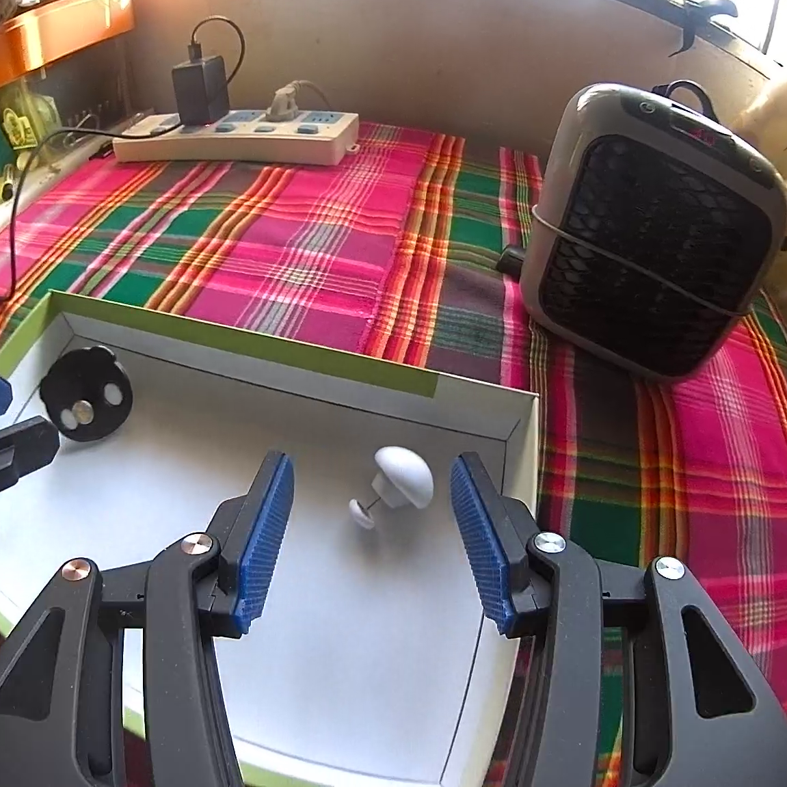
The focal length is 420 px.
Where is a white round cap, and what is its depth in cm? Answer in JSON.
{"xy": [407, 473], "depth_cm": 13.6}
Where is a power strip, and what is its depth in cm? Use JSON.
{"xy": [316, 137], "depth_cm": 31.4}
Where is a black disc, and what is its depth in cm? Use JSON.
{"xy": [84, 390], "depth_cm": 15.3}
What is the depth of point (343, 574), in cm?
13.6
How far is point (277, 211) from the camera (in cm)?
28.2
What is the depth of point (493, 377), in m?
0.20
